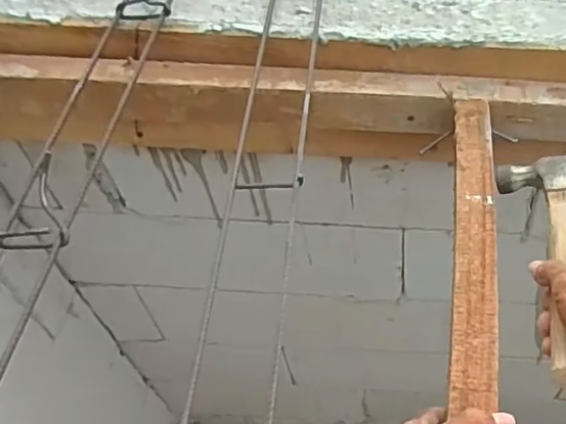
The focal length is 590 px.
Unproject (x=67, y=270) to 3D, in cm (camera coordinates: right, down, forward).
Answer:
(-36.7, 10.3, 116.2)

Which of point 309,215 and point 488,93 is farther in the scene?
point 309,215

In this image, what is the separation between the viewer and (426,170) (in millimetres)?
780

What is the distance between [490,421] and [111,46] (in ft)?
1.804

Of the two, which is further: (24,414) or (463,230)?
(24,414)

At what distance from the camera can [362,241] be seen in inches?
37.57

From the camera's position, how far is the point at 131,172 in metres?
0.925

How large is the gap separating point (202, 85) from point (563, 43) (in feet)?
1.302

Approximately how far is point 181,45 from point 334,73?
17.0cm

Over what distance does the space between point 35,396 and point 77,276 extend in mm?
214

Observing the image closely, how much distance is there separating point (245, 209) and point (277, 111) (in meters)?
0.303

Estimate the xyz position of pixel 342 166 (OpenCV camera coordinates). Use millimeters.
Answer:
(85, -64, 821)

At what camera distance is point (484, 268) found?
0.477m

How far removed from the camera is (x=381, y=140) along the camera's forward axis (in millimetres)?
746

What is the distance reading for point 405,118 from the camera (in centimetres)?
65.6

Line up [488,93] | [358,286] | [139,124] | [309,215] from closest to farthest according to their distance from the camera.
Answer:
[488,93] → [139,124] → [309,215] → [358,286]

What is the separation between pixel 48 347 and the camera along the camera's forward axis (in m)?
1.116

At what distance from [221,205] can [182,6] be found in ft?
1.026

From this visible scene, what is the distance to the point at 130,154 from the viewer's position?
0.898 meters

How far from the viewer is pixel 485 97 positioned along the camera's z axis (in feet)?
2.008

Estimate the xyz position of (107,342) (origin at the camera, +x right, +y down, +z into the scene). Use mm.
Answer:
(-337, 264, 1304)

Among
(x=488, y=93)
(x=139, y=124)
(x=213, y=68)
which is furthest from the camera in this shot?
(x=139, y=124)

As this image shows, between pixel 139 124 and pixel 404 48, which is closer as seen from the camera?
pixel 404 48
